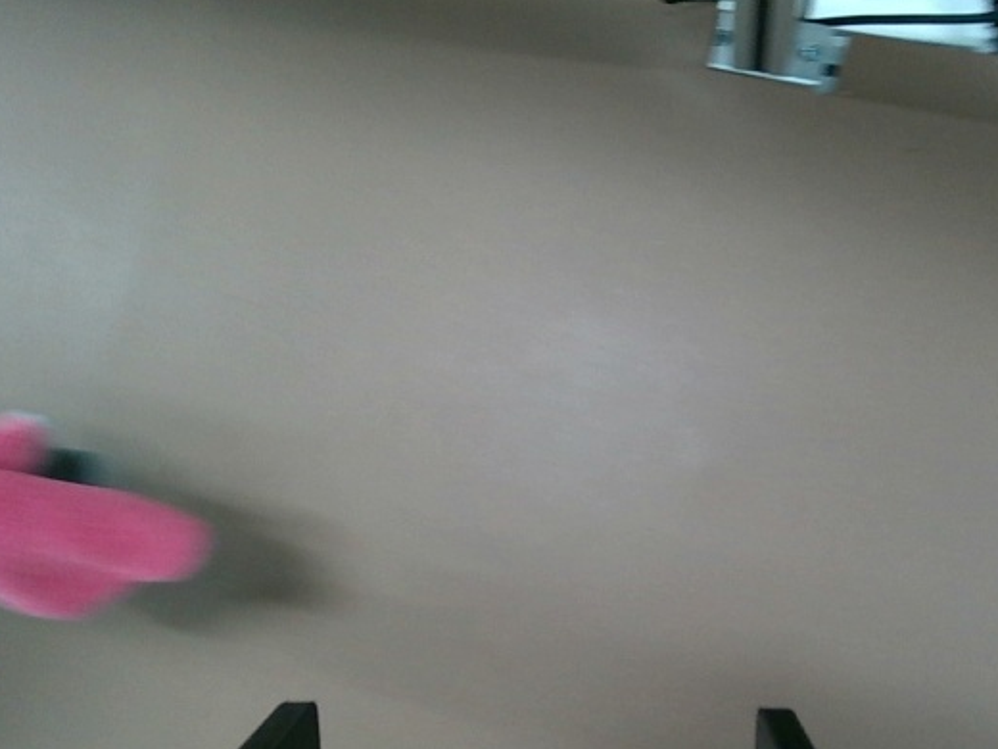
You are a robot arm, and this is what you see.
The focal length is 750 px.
(1) Are the gripper fingertips closer than 200 mm to the spot at (x=71, y=536)?
Solution: no
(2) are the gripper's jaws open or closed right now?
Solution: open, spread apart
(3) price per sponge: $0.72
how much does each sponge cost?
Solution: each sponge costs $0.72.
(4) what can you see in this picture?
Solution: a blurry pink object, two dark gripper tips, a metal frame piece, a black cable and a beige surface
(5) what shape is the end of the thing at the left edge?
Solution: its end is rounded, a bit like a blunt fingertip.
